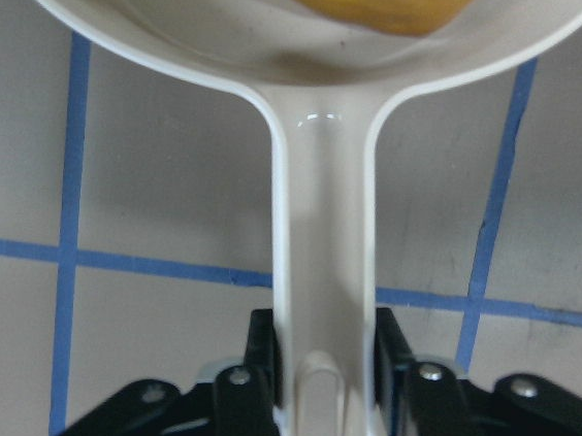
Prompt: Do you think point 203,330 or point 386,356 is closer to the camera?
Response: point 386,356

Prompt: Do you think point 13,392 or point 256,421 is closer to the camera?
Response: point 256,421

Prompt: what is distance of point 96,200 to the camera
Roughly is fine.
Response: 27cm

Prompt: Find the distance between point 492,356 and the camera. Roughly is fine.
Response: 30cm

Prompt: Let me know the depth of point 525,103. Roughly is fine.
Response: 27cm

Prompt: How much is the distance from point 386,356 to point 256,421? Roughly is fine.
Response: 5cm

